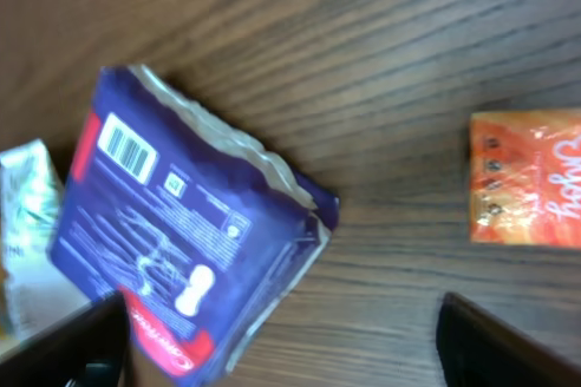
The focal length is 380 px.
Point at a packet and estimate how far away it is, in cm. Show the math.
Position in the image: (566, 163)
Endpoints: (566, 110), (566, 247)
Span in the image = 247 - 110 = 137 px
Real span ≈ 5.0 cm
Distance = focal length × real span / span in the image = 380 × 5.0 / 137 = 13.9 cm
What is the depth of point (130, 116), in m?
0.18
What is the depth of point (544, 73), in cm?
15.3
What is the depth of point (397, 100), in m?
0.18
